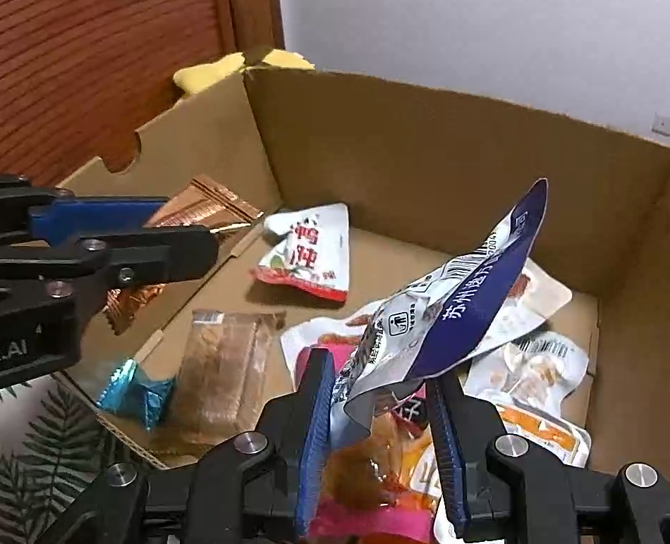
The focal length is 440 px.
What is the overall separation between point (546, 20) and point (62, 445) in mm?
1904

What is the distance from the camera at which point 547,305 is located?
0.240 meters

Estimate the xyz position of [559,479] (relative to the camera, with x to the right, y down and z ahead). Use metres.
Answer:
(0.040, 0.039, 0.066)

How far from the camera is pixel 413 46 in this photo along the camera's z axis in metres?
1.754

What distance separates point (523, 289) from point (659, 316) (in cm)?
10.4

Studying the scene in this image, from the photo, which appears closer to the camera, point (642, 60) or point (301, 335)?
point (301, 335)

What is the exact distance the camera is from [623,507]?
0.058 m

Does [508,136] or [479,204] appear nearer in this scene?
[508,136]

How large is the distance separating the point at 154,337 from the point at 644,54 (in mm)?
1897

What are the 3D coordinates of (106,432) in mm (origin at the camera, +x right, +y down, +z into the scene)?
(-144, 100, 231)

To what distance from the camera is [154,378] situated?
25.8 cm

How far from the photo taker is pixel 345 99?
0.275m

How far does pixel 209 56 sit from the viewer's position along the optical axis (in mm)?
966

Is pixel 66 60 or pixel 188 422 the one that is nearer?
pixel 188 422

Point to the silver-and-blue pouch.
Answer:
(460, 304)

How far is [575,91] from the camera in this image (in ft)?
4.997

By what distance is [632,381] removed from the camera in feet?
0.526

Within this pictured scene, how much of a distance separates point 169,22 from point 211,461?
1015 millimetres
